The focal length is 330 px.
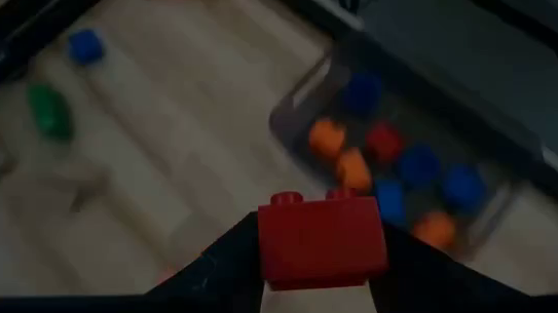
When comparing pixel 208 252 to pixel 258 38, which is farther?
pixel 258 38

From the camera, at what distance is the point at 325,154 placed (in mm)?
332

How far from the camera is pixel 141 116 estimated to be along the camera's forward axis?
39.9 cm

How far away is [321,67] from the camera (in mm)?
310

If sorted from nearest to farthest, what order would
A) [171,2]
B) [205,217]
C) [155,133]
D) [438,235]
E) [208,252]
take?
[208,252], [438,235], [205,217], [155,133], [171,2]

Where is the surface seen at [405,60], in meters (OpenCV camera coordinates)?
(0.117, -0.089, 0.310)

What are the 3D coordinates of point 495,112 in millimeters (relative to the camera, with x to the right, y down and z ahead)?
(187, -38, 285)

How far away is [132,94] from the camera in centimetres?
41.0

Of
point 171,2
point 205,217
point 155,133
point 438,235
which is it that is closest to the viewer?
point 438,235

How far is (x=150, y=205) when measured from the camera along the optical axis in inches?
14.26

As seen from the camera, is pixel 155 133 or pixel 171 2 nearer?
pixel 155 133

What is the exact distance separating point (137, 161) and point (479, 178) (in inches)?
14.13

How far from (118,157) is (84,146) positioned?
0.155ft

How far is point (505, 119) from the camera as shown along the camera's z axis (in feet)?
0.931

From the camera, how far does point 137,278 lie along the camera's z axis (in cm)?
33.9

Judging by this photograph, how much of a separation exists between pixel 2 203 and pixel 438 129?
491 millimetres

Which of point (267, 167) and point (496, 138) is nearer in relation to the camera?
point (496, 138)

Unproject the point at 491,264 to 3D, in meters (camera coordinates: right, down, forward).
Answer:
(0.202, 0.103, 0.308)

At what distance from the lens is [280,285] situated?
0.085 meters

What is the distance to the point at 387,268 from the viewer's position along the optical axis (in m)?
0.082

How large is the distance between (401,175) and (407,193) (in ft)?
0.063

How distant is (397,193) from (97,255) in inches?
12.29

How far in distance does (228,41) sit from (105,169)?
21.1 centimetres
